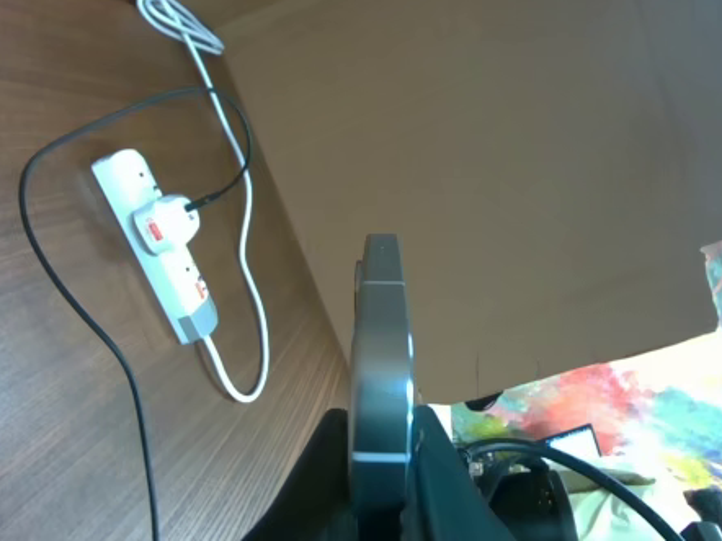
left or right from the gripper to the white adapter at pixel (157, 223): Left.
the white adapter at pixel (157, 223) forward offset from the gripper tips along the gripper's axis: 15 inches.
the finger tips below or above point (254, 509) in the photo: Above.
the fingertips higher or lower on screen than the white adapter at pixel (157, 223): Lower.
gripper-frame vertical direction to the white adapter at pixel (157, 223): Down.
